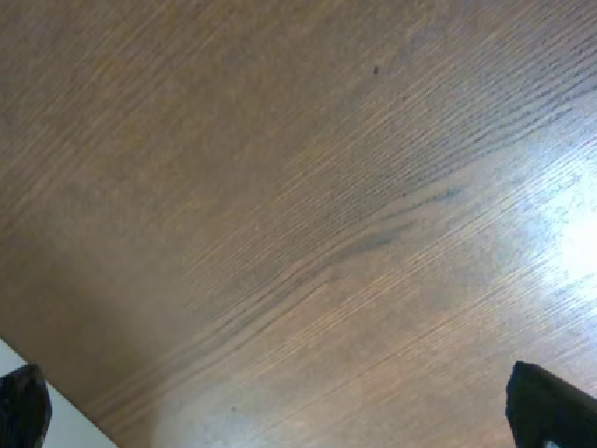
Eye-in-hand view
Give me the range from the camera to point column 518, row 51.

27 cm

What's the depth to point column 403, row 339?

33 cm

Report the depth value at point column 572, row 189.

29 cm

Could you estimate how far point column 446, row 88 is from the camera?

27 cm

